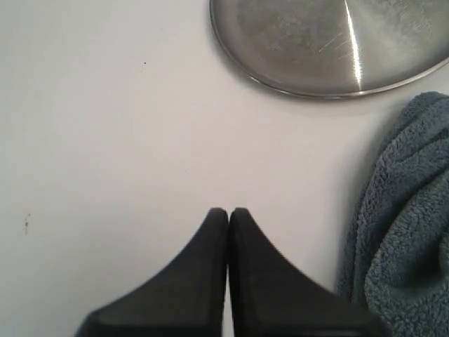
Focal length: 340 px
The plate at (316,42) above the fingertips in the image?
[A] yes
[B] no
A
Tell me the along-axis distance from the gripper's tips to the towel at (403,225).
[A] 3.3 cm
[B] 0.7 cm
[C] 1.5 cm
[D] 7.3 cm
D
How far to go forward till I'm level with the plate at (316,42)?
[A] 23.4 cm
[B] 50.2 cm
A
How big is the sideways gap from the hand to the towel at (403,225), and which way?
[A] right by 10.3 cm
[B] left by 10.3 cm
A
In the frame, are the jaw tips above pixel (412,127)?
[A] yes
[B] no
B
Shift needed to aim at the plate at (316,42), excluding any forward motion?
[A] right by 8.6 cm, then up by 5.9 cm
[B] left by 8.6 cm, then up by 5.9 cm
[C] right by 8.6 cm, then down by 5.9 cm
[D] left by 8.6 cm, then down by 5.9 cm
A
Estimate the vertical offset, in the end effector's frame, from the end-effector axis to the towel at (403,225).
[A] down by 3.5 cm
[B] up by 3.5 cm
A
